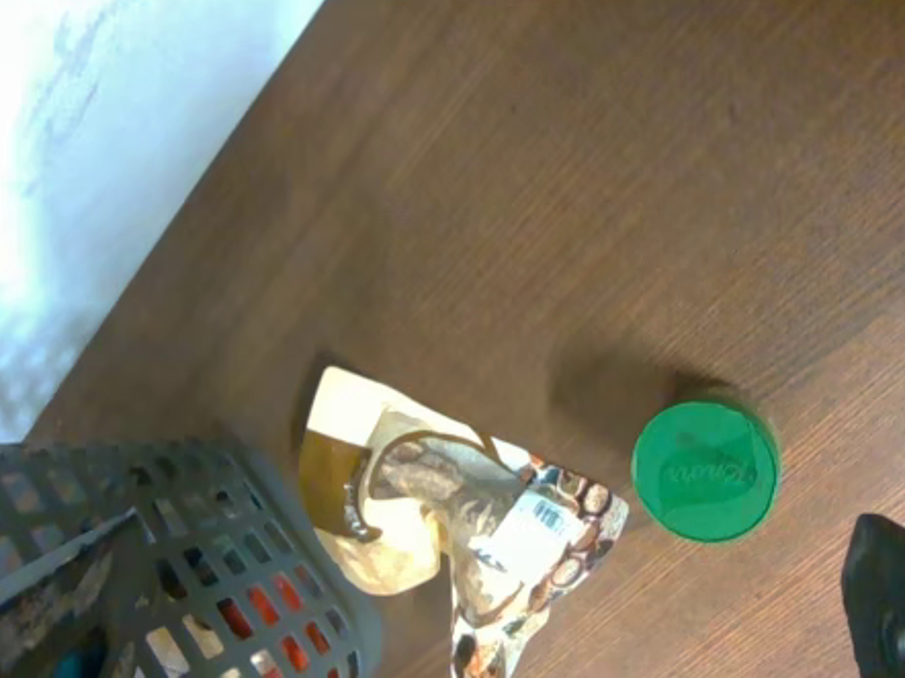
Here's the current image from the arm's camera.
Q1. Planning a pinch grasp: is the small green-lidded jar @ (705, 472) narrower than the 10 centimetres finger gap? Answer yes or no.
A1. Yes

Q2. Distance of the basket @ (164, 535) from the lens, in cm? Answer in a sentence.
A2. Judging by eye, the basket @ (164, 535) is 37.7 centimetres from the camera.

